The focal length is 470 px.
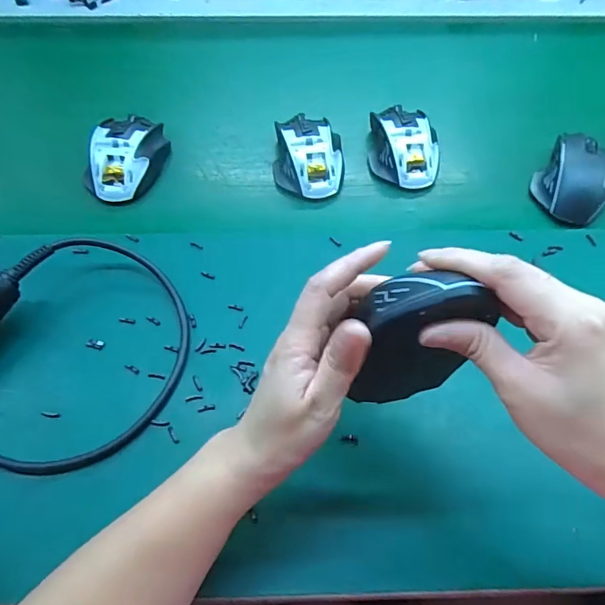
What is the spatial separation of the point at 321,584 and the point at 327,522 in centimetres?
4.0

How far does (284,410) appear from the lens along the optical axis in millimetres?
242

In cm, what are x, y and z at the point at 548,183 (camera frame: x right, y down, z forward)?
(25.0, -12.1, 47.9)

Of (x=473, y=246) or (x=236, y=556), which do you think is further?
(x=473, y=246)

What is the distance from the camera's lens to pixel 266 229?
1.523 ft

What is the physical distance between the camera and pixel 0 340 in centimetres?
37.6

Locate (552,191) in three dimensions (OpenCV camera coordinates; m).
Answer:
(0.251, -0.112, 0.473)

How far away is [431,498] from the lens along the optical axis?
0.345 m

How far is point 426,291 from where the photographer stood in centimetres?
22.9

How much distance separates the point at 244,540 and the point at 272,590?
39 mm

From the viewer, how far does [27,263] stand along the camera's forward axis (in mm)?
391

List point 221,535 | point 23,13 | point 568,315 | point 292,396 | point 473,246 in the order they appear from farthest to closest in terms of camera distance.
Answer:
1. point 23,13
2. point 473,246
3. point 221,535
4. point 292,396
5. point 568,315

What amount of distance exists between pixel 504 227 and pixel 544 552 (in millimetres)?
286

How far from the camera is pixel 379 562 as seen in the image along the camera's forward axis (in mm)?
335

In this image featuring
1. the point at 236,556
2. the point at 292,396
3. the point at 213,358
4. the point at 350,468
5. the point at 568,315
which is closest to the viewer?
the point at 568,315

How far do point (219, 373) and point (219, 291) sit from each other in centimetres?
7.9

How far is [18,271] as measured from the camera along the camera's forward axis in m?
0.383

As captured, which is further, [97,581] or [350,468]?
[350,468]

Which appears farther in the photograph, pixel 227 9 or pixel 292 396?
pixel 227 9

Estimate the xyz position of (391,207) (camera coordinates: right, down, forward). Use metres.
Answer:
(0.092, -0.098, 0.486)

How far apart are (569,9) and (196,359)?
0.749 m

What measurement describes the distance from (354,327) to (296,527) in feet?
0.599

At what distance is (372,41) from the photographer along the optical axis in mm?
670
